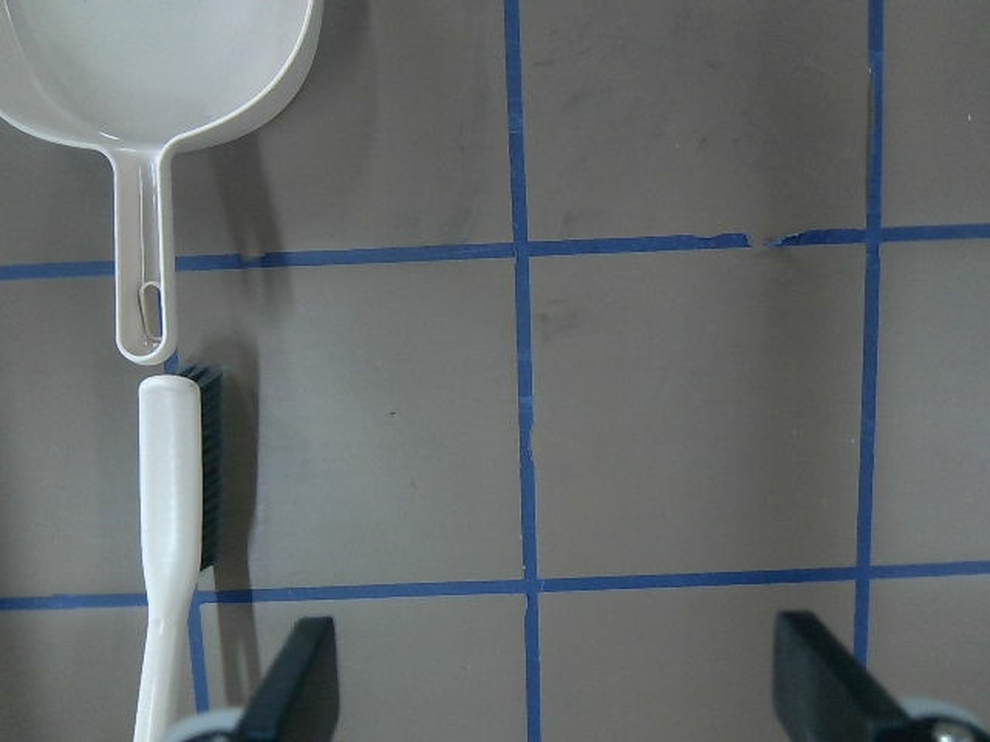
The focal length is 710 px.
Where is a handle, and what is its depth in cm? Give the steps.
Location: (143, 173)
Edge pixels: (140, 150), (147, 364)
Size in the image = sqrt((147 - 140)^2 + (364 - 150)^2) = 214 px
Actual size ≈ 12.8 cm
Depth = focal length * actual size / size in the image = 710 * 12.8 / 214 = 42.5 cm
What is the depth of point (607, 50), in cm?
46.7
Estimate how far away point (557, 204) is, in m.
0.48
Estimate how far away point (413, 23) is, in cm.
46.6
